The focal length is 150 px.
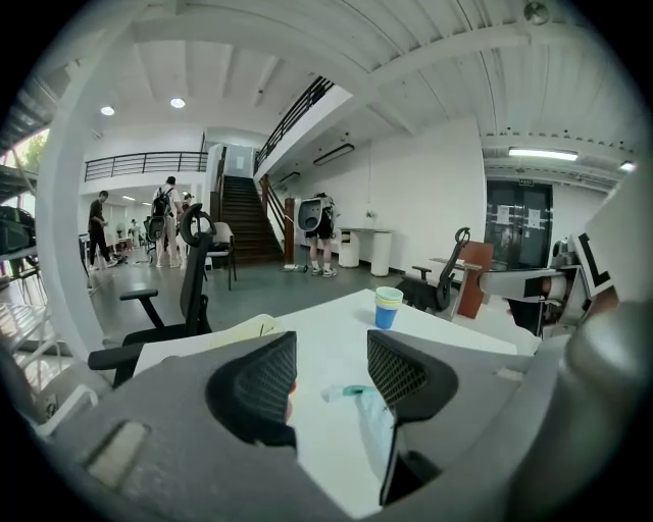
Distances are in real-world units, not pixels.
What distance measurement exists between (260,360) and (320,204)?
1.967m

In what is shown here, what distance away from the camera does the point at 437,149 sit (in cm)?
170.4

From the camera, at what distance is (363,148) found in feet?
8.872

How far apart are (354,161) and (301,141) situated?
1179mm

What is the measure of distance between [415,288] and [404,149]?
225.2 cm

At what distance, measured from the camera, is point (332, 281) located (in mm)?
2120

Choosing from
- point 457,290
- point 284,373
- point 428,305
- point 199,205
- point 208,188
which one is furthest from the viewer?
point 208,188

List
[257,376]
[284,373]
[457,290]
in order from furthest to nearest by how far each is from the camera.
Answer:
[457,290] → [284,373] → [257,376]

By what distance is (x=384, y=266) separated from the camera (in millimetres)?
2361

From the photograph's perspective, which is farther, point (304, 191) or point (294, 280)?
point (304, 191)

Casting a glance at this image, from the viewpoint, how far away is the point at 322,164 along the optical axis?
361.4 centimetres

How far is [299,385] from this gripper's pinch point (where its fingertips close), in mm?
225

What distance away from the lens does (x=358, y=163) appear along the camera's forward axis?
9.358ft

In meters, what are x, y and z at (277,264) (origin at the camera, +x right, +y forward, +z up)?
(-0.983, 2.831, -0.157)

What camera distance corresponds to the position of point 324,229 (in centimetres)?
210.4

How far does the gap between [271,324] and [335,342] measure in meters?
0.181

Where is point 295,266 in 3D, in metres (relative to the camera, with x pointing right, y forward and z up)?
(-0.585, 2.649, -0.180)

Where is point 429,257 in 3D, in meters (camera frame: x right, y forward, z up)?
(1.465, 2.019, -0.017)

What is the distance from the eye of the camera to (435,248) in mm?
1943

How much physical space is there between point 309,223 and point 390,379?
201.3cm

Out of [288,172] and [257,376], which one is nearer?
[257,376]

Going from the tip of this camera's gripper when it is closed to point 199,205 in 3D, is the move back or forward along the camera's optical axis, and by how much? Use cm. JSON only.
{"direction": "forward", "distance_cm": 38.3}

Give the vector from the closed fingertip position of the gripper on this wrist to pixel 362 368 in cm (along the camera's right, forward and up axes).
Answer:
(6.2, 16.4, -18.0)

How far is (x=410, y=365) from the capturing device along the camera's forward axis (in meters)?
0.062

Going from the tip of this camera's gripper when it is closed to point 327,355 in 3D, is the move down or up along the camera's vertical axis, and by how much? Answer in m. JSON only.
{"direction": "down", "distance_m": 0.170}

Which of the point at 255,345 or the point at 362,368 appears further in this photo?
the point at 362,368

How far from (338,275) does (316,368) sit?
2.115m
